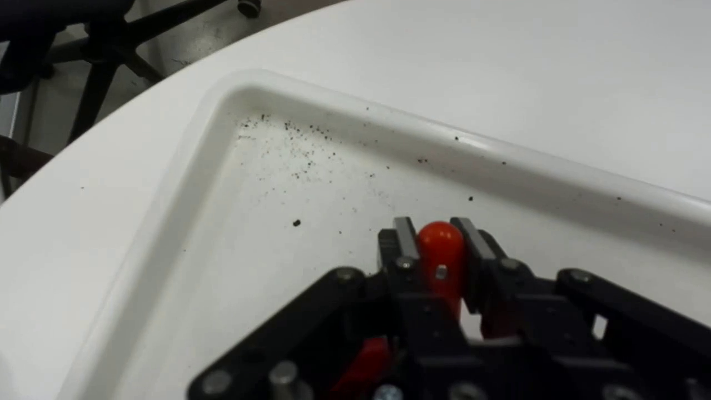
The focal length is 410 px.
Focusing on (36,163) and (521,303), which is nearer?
(521,303)

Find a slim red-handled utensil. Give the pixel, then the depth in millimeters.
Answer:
(440, 244), 150 millimeters

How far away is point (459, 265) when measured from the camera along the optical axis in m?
0.152

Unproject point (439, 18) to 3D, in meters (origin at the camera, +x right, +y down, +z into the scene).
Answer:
(0.056, -0.120, 0.268)

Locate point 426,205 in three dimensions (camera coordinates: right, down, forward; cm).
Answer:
(4.1, 0.3, 23.1)

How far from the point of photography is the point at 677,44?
0.241m

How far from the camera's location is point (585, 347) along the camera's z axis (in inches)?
3.47

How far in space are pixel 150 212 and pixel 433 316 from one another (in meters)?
0.183

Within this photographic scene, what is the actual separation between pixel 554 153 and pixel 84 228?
292 mm

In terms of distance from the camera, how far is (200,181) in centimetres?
23.9

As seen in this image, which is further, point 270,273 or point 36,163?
point 36,163

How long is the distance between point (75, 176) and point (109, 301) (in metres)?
0.107

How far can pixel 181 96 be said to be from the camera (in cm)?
27.7

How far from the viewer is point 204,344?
0.228m

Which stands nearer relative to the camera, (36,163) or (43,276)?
(43,276)

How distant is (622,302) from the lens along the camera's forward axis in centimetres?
11.0

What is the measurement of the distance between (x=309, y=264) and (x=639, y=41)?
0.237 m

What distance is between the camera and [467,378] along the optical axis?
76 mm
